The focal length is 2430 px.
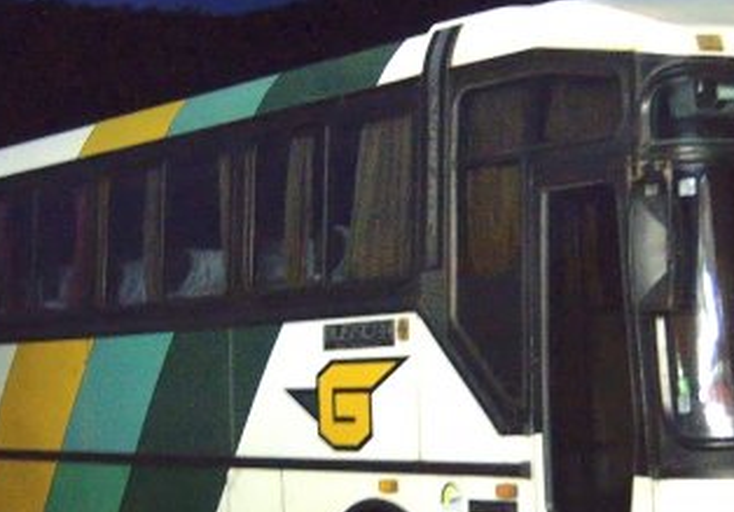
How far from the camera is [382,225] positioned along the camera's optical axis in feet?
35.9

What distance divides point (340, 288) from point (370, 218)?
0.40 m

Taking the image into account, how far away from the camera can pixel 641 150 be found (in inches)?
363

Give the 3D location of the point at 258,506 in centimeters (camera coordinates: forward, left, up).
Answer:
(1196, 53, -123)

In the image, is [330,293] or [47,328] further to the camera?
[47,328]

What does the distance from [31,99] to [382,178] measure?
45403 millimetres

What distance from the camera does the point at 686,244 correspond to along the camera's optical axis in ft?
29.8

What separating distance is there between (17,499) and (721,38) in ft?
22.4

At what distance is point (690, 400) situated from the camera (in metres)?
9.01

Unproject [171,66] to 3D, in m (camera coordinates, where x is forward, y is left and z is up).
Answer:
(59.79, 4.78, 4.64)

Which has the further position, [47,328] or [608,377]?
[47,328]

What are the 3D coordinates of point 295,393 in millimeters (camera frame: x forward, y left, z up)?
(11637, 341, -661)

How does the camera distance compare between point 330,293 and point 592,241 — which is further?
point 330,293

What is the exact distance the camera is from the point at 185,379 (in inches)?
500

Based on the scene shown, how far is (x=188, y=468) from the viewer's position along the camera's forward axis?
12684 mm

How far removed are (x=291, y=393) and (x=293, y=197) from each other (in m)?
0.95

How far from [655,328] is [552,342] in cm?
71

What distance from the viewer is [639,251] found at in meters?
9.09

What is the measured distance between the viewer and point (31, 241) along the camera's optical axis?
1466 cm

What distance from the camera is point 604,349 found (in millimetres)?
9538

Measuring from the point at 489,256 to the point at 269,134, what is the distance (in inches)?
86.7

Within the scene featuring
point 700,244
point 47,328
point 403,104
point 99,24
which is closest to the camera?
point 700,244

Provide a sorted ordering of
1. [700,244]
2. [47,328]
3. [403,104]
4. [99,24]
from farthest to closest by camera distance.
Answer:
[99,24] → [47,328] → [403,104] → [700,244]
